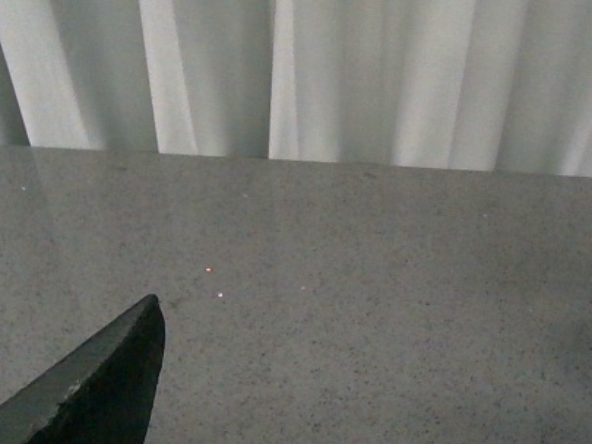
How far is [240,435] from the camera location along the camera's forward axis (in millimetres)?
387

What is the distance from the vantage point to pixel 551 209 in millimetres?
602

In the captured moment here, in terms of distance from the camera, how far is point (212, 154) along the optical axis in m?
0.70

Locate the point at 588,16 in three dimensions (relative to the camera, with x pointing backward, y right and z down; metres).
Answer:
(-0.557, 0.296, -0.208)

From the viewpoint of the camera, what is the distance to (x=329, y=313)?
1.572 feet

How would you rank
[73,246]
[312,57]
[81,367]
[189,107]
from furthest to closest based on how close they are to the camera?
[189,107]
[312,57]
[73,246]
[81,367]

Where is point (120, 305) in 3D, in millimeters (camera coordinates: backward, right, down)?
(-490, -142, 68)

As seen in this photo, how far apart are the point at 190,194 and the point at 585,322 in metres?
0.40

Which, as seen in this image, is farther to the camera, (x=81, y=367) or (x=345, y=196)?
(x=345, y=196)

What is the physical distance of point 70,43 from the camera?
63.0 cm

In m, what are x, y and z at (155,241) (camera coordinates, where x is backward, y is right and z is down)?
(-0.562, -0.131, 0.018)

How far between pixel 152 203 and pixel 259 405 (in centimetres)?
28.2

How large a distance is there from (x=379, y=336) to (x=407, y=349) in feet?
0.08

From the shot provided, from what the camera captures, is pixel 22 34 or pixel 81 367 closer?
pixel 81 367

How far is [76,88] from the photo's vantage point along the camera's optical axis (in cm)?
65.9

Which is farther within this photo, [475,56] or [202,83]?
[202,83]

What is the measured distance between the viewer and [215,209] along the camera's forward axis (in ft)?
1.99

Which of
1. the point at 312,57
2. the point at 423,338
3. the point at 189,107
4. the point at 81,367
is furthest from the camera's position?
the point at 189,107

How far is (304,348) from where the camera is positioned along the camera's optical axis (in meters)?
0.45

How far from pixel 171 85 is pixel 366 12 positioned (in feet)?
0.73

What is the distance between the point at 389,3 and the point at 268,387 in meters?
0.41

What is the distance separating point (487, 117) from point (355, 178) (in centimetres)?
16.2

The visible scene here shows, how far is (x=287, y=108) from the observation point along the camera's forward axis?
64.2 centimetres
